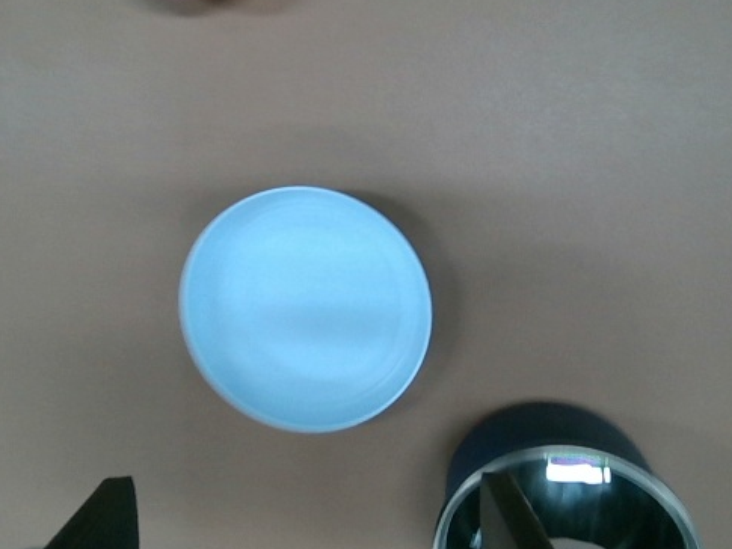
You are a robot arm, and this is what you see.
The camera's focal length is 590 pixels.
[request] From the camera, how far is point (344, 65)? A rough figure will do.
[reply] 43 centimeters
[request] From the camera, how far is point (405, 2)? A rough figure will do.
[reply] 42 centimeters
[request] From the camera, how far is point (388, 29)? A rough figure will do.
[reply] 42 centimeters
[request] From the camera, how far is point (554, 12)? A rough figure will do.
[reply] 40 centimeters
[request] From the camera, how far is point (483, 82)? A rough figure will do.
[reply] 42 centimeters
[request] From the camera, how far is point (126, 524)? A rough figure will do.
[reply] 14 centimeters
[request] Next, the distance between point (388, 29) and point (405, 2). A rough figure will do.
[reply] 2 centimeters
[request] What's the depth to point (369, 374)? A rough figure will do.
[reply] 47 centimeters
